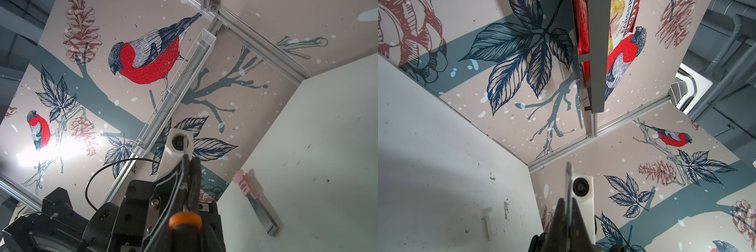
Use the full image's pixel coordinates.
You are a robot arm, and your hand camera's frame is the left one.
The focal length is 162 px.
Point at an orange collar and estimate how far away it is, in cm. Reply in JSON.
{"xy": [185, 220], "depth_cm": 8.7}
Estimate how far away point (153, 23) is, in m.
0.617
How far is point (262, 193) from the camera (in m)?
0.394
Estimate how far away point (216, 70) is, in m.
0.620
